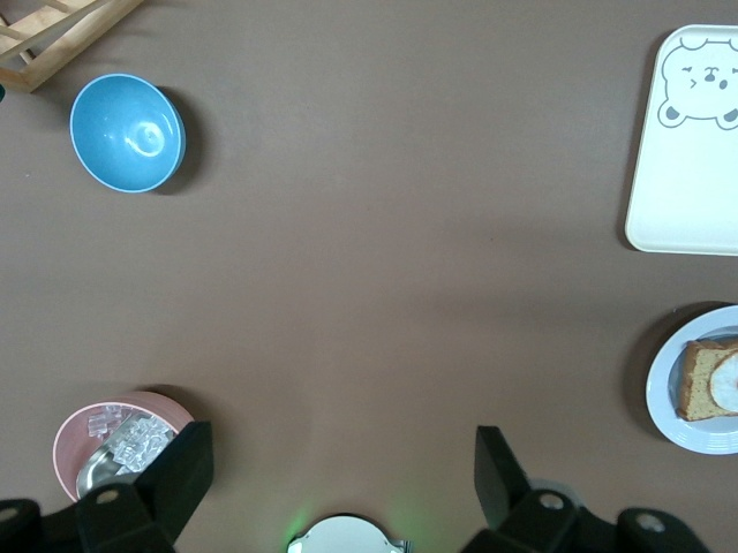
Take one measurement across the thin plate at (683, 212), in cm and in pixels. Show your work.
Actual size ≈ 26.8 cm
Edge pixels: (682, 28), (682, 252)
Size in pixels = 252 - 28 = 224 px
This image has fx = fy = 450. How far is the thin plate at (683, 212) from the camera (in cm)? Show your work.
Distance from the camera = focal length × actual size / size in pixels = 450 × 26.8 / 224 = 53.8 cm
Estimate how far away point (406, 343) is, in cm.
62.6
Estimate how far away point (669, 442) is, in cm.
64.9
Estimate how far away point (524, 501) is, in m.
0.11
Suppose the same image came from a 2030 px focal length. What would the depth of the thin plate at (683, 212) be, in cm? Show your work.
Distance from the camera = focal length × actual size / size in pixels = 2030 × 26.8 / 224 = 242.9 cm
